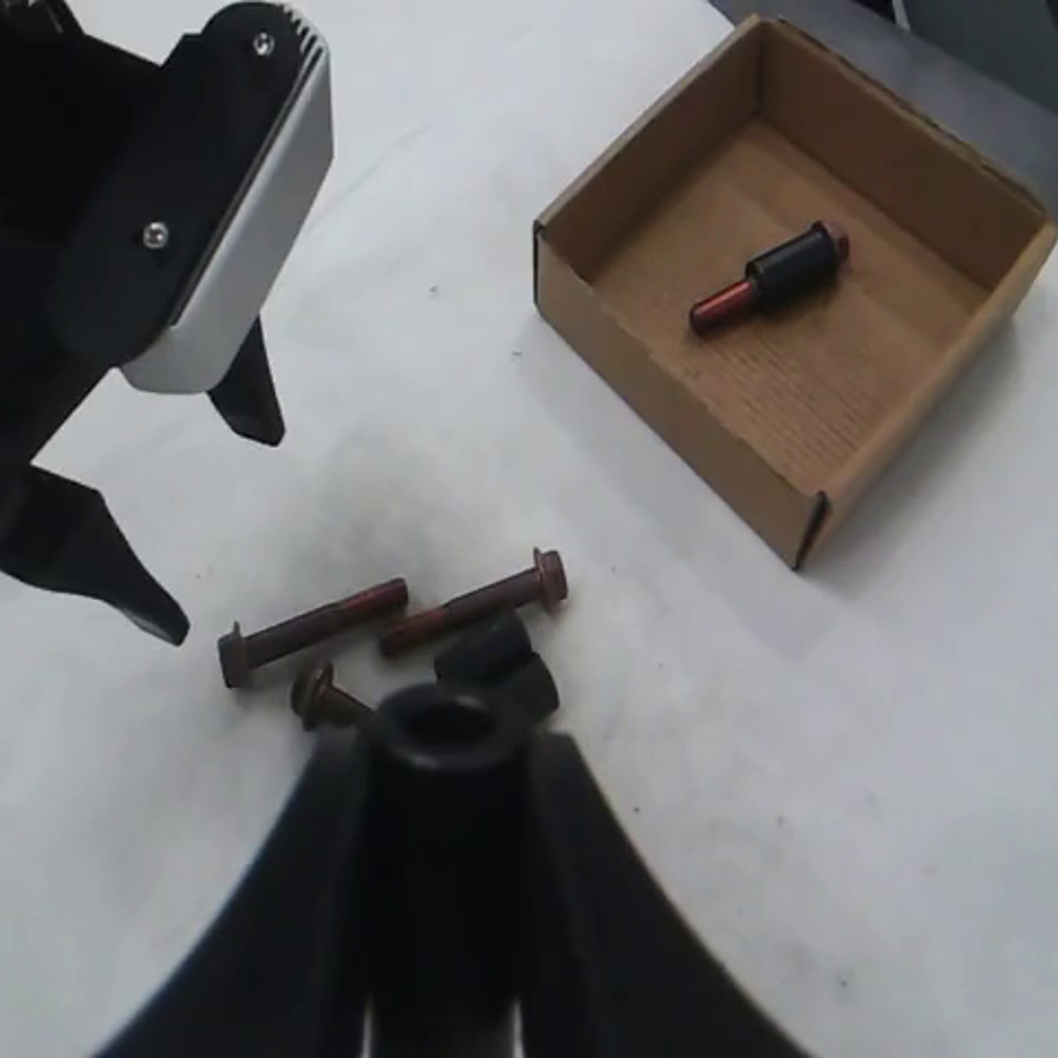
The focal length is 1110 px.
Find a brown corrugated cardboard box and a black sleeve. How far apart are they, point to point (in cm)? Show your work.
Brown corrugated cardboard box: pixel (673, 422), depth ≈ 37.4 cm
Black sleeve: pixel (486, 651), depth ≈ 34.1 cm
Gap across the image ≈ 9.6 cm
Depth gap = 37.4 - 34.1 = 3.3 cm
Total distance = √(gap across the image² + depth gap²) = √(9.6² + 3.3²) = 10.2 cm
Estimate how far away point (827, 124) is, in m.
0.414
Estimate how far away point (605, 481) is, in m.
0.388
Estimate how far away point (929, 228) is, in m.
0.402
